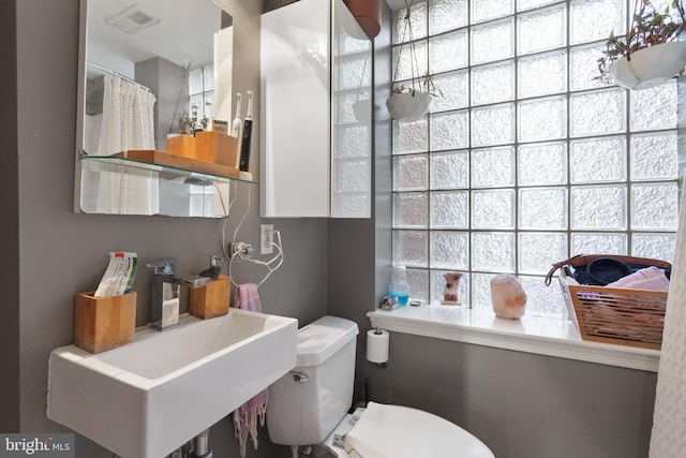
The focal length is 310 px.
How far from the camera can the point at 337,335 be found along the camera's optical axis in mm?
1233

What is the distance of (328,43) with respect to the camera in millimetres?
1067

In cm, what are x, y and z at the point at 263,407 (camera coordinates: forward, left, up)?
(107, 28, -61)

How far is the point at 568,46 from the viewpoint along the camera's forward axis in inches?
52.8

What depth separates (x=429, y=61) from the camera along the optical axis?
1.61 m

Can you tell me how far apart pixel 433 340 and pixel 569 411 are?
52cm

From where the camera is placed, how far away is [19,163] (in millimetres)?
635

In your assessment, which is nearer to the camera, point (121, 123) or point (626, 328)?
point (121, 123)

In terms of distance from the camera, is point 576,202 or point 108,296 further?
point 576,202

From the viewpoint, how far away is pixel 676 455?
2.71 ft

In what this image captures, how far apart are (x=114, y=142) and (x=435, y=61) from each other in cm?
149

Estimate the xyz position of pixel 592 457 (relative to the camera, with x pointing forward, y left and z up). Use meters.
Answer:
(1.10, -0.88, -0.81)

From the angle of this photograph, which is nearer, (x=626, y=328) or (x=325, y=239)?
(x=626, y=328)

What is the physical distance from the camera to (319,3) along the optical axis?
107 centimetres

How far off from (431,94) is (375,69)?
32cm

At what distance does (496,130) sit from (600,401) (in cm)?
115

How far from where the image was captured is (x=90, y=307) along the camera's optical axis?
0.69 m

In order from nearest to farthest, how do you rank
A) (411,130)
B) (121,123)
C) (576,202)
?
(121,123) → (576,202) → (411,130)

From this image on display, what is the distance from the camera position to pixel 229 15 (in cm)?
106

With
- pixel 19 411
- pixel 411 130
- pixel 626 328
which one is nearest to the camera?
pixel 19 411

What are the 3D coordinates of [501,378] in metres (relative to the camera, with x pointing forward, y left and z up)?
(1.23, -0.63, -0.59)

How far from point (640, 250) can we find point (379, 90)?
130cm

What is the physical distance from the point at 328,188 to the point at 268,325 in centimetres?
49
